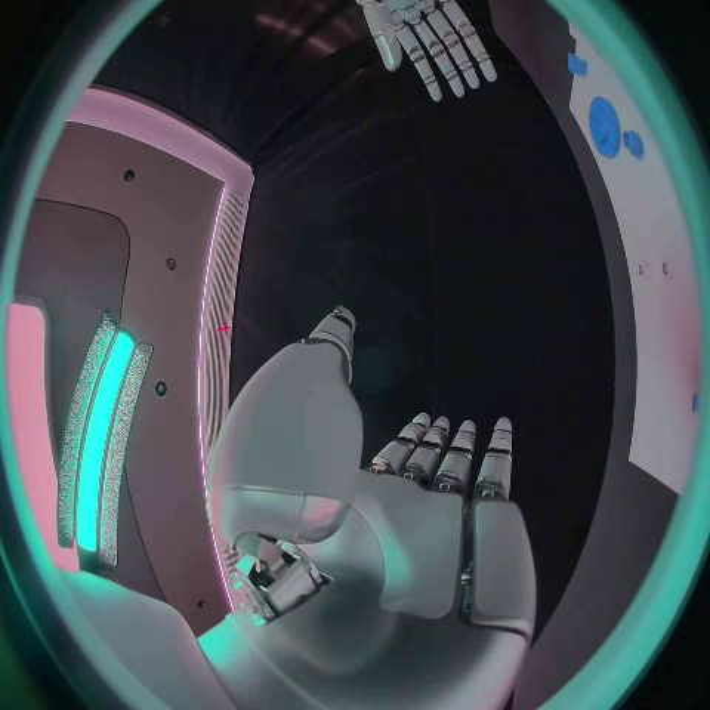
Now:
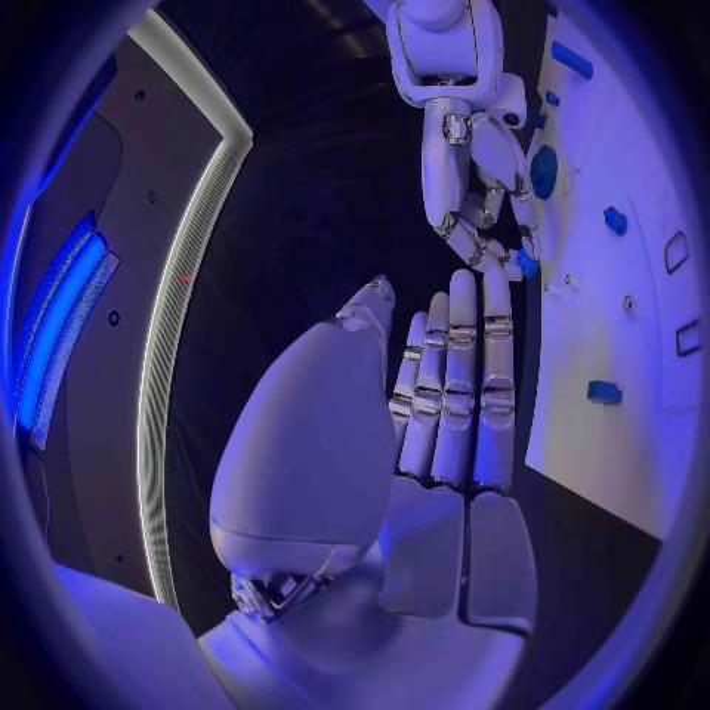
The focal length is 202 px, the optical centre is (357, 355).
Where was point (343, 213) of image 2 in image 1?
[369, 213]
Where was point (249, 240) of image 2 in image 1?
[277, 272]
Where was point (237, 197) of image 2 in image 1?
[253, 234]
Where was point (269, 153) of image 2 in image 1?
[273, 179]
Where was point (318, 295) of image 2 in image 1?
[364, 307]
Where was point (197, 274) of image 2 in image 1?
[233, 320]
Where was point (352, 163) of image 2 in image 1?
[362, 158]
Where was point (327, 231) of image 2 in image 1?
[356, 237]
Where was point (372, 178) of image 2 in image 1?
[387, 166]
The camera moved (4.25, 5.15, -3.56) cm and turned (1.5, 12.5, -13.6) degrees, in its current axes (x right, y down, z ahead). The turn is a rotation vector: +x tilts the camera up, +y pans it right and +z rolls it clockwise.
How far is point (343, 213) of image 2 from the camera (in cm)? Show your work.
Same point in image 1: (369, 213)
Lens distortion: too large to triangulate
Depth ≈ 70.4 cm
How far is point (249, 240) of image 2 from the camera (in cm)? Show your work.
Same point in image 1: (277, 272)
Lens distortion: too large to triangulate
Depth ≈ 87.4 cm
